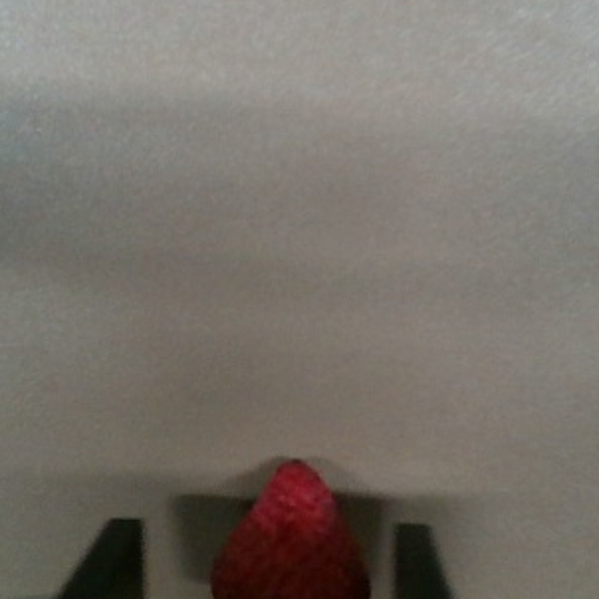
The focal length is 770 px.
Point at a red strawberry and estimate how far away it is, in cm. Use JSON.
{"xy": [290, 570], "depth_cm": 14.3}
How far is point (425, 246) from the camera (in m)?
0.144
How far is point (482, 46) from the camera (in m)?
0.134
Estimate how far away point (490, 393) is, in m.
0.152
